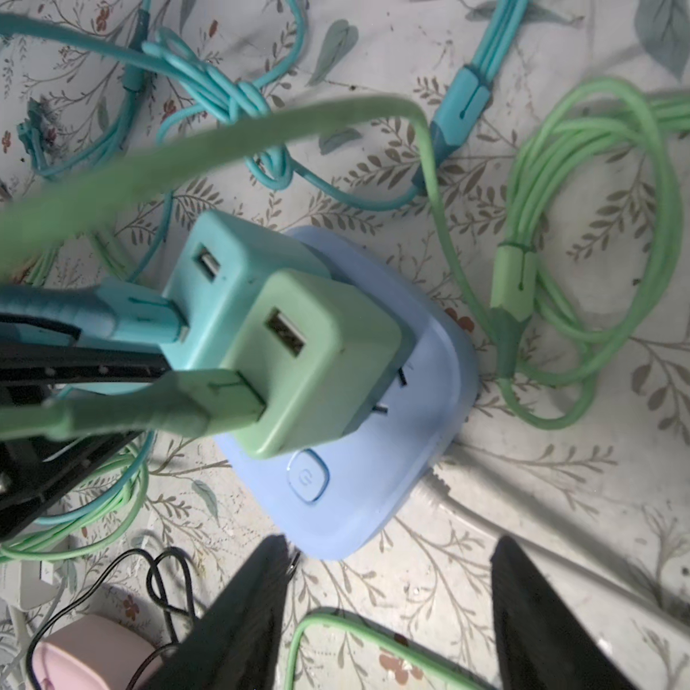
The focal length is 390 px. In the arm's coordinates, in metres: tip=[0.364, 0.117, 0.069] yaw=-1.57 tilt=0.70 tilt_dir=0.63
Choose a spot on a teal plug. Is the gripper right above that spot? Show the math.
Teal plug: at (234, 252)
Where the gripper would land: (455, 489)
Offset right in the picture ≈ -0.033 m
Offset up in the picture ≈ 0.070 m
Picture right, in the arm's axes = (cos(yaw), sin(yaw)) = (cos(-1.57), sin(-1.57)) = (0.001, -1.000)
Picture up, in the arm's axes = (-sin(yaw), cos(yaw)) = (1.000, 0.001)
Move = offset right × picture right + offset up × picture up = -0.033 × (0.001, -1.000) + 0.070 × (1.000, 0.001) = (0.070, 0.033) m
Goal = tip + move = (0.364, 0.117) + (0.070, 0.033) = (0.434, 0.150) m
Distance to move = √(0.070² + 0.033²) = 0.077 m
Lined up (within 0.02 m)? 0.077 ≥ 0.02, so no
